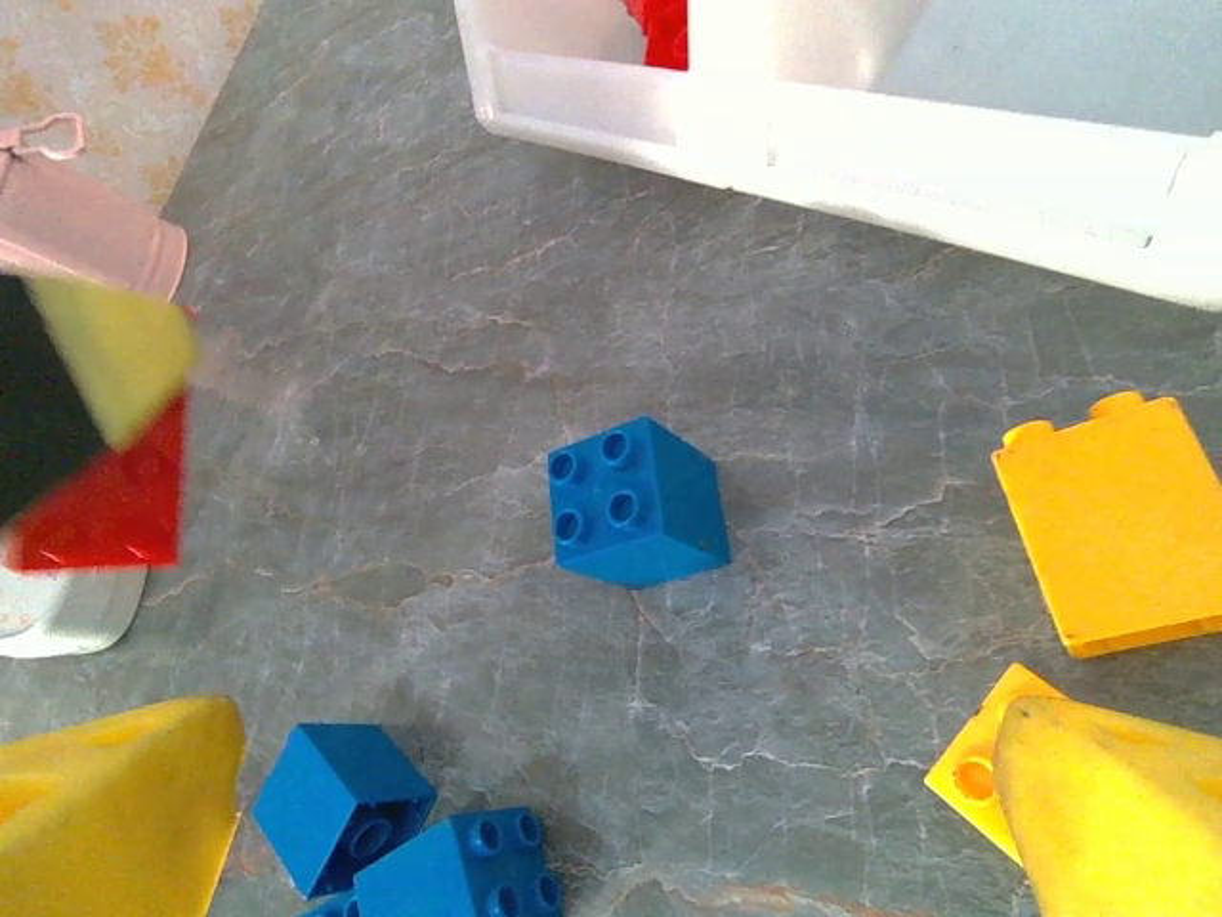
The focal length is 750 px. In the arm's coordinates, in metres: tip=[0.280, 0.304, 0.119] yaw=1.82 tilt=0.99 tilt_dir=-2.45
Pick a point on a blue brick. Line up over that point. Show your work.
Blue brick: at (478, 864)
Going straight down, the gripper lands at: (863, 749)
Gap right in the image ≈ -0.091 m
Gap up in the image ≈ -0.025 m
Image right, in the arm's axes = (cos(yaw), sin(yaw)) = (cos(1.82), sin(1.82)) = (-0.247, 0.969)
Image up, in the arm's axes = (-sin(yaw), cos(yaw)) = (-0.969, -0.247)
Move = gap right × image right + gap up × image up = -0.091 × (-0.247, 0.969) + (-0.025) × (-0.969, -0.247) = (0.047, -0.082) m
New position = tip + move = (0.280, 0.304) + (0.047, -0.082) = (0.327, 0.222) m
Distance to move = √(0.047² + (-0.082)²) = 0.095 m
Lined up already (within 0.02 m)? 0.095 ≥ 0.02, so no
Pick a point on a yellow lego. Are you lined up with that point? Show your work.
Yellow lego: at (1114, 495)
Going straight down, the gripper lands at: (863, 749)
Gap right in the image ≈ 0.060 m
Gap up in the image ≈ 0.041 m
Image right, in the arm's axes = (cos(yaw), sin(yaw)) = (cos(1.82), sin(1.82)) = (-0.247, 0.969)
Image up, in the arm's axes = (-sin(yaw), cos(yaw)) = (-0.969, -0.247)
Move = gap right × image right + gap up × image up = 0.060 × (-0.247, 0.969) + 0.041 × (-0.969, -0.247) = (-0.055, 0.048) m
New position = tip + move = (0.280, 0.304) + (-0.055, 0.048) = (0.225, 0.352) m
Distance to move = √((-0.055)² + 0.048²) = 0.073 m
Lined up (within 0.02 m)? 0.073 ≥ 0.02, so no
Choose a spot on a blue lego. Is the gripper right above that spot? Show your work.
Blue lego: at (638, 520)
Going straight down, the gripper lands at: (863, 749)
Gap right in the image ≈ -0.033 m
Gap up in the image ≈ 0.051 m
Image right, in the arm's axes = (cos(yaw), sin(yaw)) = (cos(1.82), sin(1.82)) = (-0.247, 0.969)
Image up, in the arm's axes = (-sin(yaw), cos(yaw)) = (-0.969, -0.247)
Move = gap right × image right + gap up × image up = -0.033 × (-0.247, 0.969) + 0.051 × (-0.969, -0.247) = (-0.041, -0.045) m
New position = tip + move = (0.280, 0.304) + (-0.041, -0.045) = (0.239, 0.259) m
Distance to move = √((-0.041)² + (-0.045)²) = 0.061 m
Lined up (within 0.02 m)? 0.061 ≥ 0.02, so no
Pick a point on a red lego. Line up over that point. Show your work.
Red lego: at (111, 516)
Going straight down, the gripper lands at: (863, 749)
Gap right in the image ≈ -0.125 m
Gap up in the image ≈ 0.047 m
Image right, in the arm's axes = (cos(yaw), sin(yaw)) = (cos(1.82), sin(1.82)) = (-0.247, 0.969)
Image up, in the arm's axes = (-sin(yaw), cos(yaw)) = (-0.969, -0.247)
Move = gap right × image right + gap up × image up = -0.125 × (-0.247, 0.969) + 0.047 × (-0.969, -0.247) = (-0.015, -0.133) m
New position = tip + move = (0.280, 0.304) + (-0.015, -0.133) = (0.265, 0.171) m
Distance to move = √((-0.015)² + (-0.133)²) = 0.134 m
Lined up already (within 0.02 m)? 0.134 ≥ 0.02, so no
